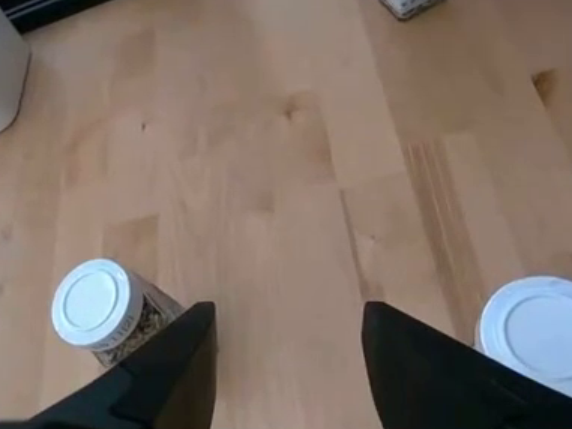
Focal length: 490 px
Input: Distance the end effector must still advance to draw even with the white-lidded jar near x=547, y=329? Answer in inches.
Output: 2.0
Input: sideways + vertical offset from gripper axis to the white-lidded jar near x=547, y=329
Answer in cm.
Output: right by 9.5 / down by 2.9
